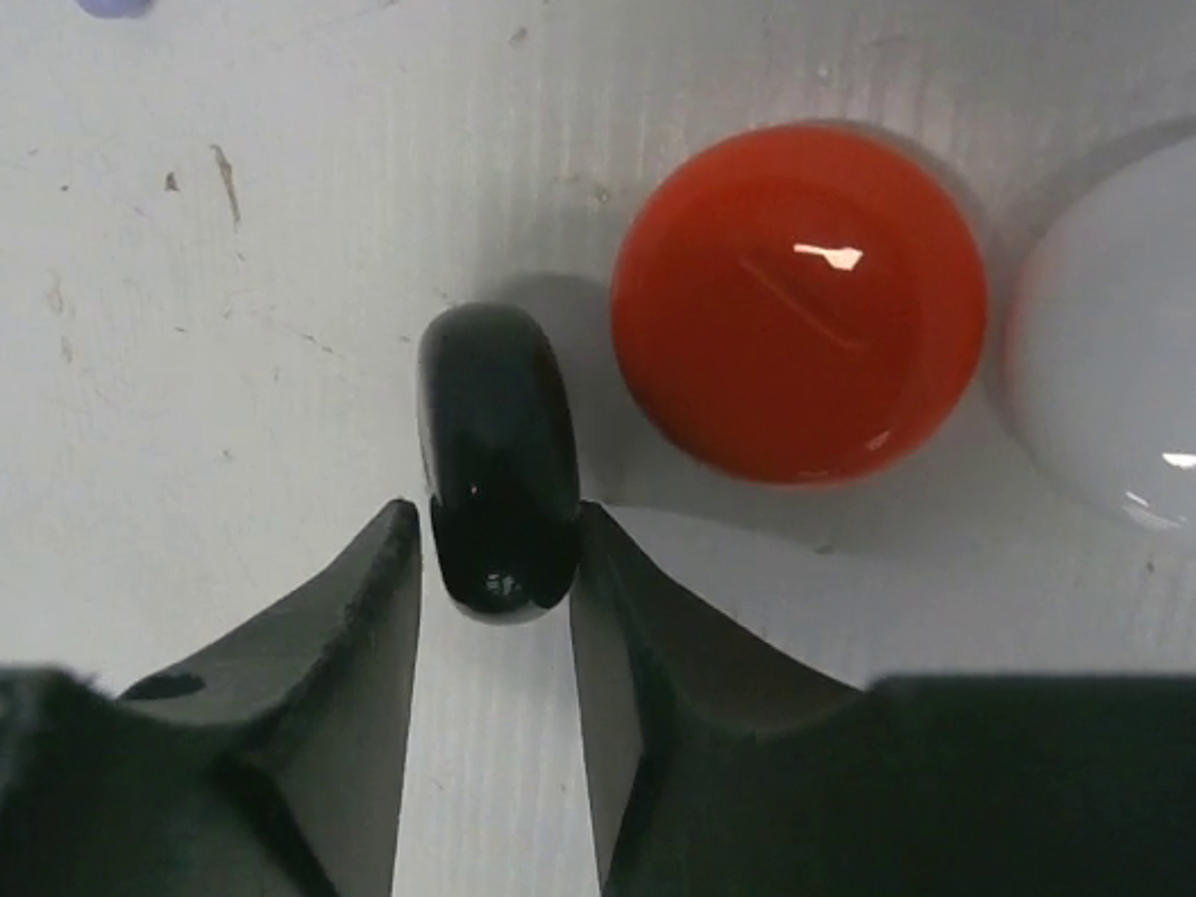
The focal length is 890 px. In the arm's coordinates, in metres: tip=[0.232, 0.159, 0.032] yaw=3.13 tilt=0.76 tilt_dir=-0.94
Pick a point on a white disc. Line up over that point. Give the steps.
White disc: at (1138, 353)
Where the gripper would land: (496, 519)
Gap right in the image ≈ 0.084 m
Gap up in the image ≈ 0.039 m
Image right, in the arm's axes = (cos(yaw), sin(yaw)) = (cos(3.13), sin(3.13)) = (-1.000, 0.012)
Image up, in the arm's axes = (-sin(yaw), cos(yaw)) = (-0.012, -1.000)
Move = gap right × image right + gap up × image up = 0.084 × (-1.000, 0.012) + 0.039 × (-0.012, -1.000) = (-0.084, -0.038) m
Goal = tip + move = (0.232, 0.159) + (-0.084, -0.038) = (0.148, 0.121) m
Length of the move = √((-0.084)² + (-0.038)²) = 0.092 m
Already lined up (within 0.02 m)? 0.092 ≥ 0.02, so no
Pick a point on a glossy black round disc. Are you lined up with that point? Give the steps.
Glossy black round disc: at (498, 457)
Where the gripper would land: (496, 519)
Gap right in the image ≈ 0.009 m
Gap up in the image ≈ 0.017 m
Image right, in the arm's axes = (cos(yaw), sin(yaw)) = (cos(3.13), sin(3.13)) = (-1.000, 0.012)
Image up, in the arm's axes = (-sin(yaw), cos(yaw)) = (-0.012, -1.000)
Move = gap right × image right + gap up × image up = 0.009 × (-1.000, 0.012) + 0.017 × (-0.012, -1.000) = (-0.009, -0.017) m
Goal = tip + move = (0.232, 0.159) + (-0.009, -0.017) = (0.223, 0.142) m
Length of the move = √((-0.009)² + (-0.017)²) = 0.019 m
Lined up (within 0.02 m)? 0.019 < 0.02, so yes
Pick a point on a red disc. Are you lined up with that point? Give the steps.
Red disc: at (797, 300)
Where the gripper would land: (496, 519)
Gap right in the image ≈ 0.047 m
Gap up in the image ≈ 0.043 m
Image right, in the arm's axes = (cos(yaw), sin(yaw)) = (cos(3.13), sin(3.13)) = (-1.000, 0.012)
Image up, in the arm's axes = (-sin(yaw), cos(yaw)) = (-0.012, -1.000)
Move = gap right × image right + gap up × image up = 0.047 × (-1.000, 0.012) + 0.043 × (-0.012, -1.000) = (-0.048, -0.042) m
Goal = tip + move = (0.232, 0.159) + (-0.048, -0.042) = (0.184, 0.117) m
Length of the move = √((-0.048)² + (-0.042)²) = 0.064 m
Lined up (within 0.02 m)? 0.064 ≥ 0.02, so no
